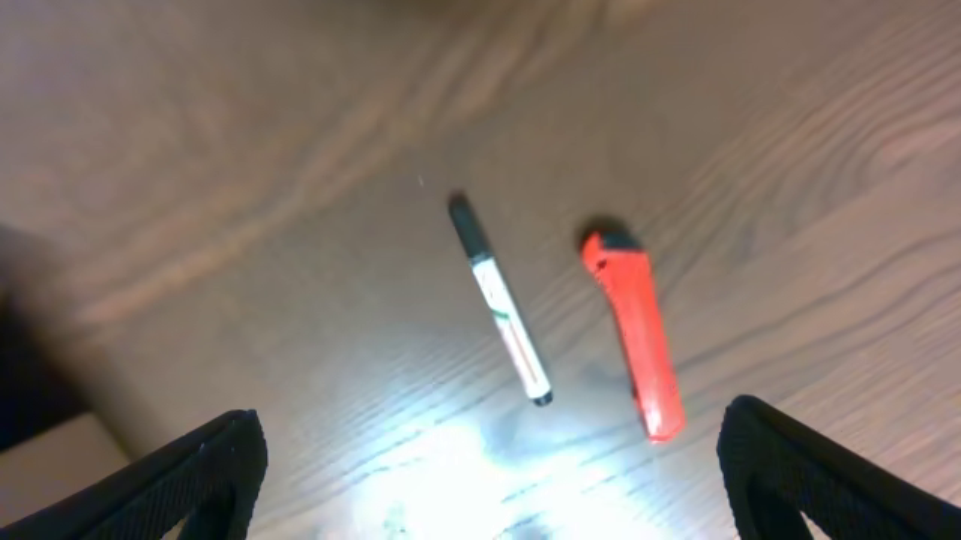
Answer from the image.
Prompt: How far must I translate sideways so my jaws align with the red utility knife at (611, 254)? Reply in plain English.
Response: The off-center distance of the red utility knife at (611, 254) from the gripper centerline is 83 millimetres right.

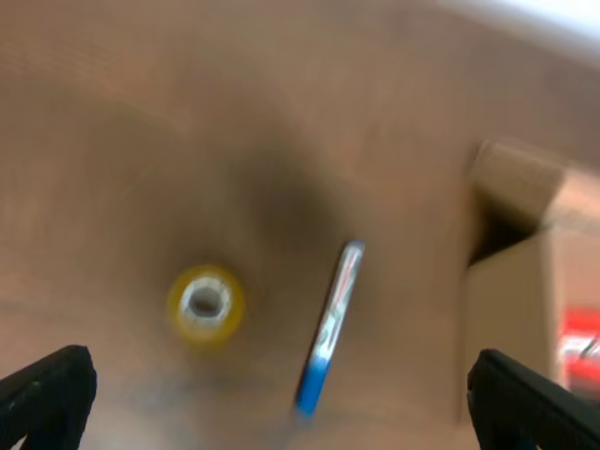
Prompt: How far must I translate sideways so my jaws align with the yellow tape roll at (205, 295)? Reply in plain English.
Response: The off-center distance of the yellow tape roll at (205, 295) from the gripper centerline is 56 millimetres left.

